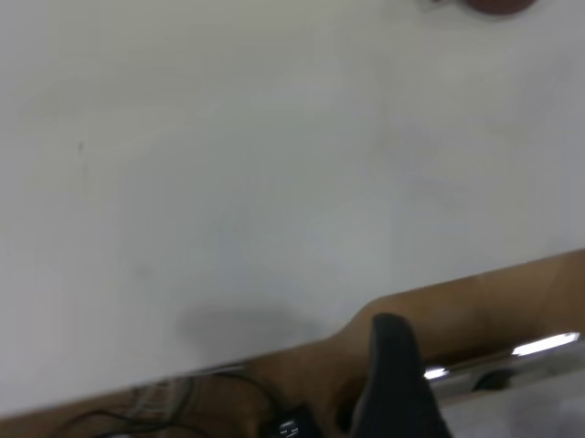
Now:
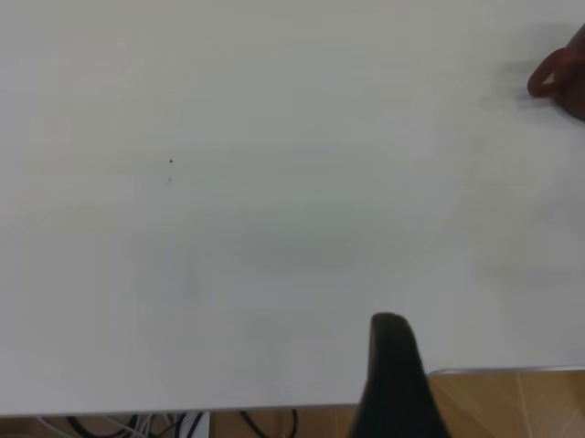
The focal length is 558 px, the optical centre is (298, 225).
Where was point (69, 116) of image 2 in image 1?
out of view
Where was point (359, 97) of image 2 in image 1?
[257, 31]
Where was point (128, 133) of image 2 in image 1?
[25, 124]
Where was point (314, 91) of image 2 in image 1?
[209, 33]
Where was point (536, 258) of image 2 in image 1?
[450, 177]
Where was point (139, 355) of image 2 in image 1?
[109, 346]
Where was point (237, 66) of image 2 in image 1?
[117, 17]
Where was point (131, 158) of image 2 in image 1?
[37, 152]
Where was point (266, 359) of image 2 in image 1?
[224, 325]
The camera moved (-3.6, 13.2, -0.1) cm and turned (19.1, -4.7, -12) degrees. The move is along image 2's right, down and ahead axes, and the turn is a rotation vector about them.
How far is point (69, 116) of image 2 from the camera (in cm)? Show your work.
Same point in image 1: out of view, so can't triangulate
Depth by eye ≈ 57.2 cm
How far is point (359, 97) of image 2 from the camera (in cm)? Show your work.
Same point in image 1: (257, 31)
Lens distortion: small
Without the rotation = (257, 31) rotated by (-19.1, 4.7, 12) degrees = (324, 224)
Disparity in y = 224 − 97 = 127 px
Pixels from centre = 224 − 225 = -1 px
Depth = (focal length × move down − pixels from centre × move ahead) / disparity = (558 × 13.2 − (-1) × (-0.1)) / 127 = (7365.6 − 0.1) / 127 = 7365.5 / 127 = 58.0 cm
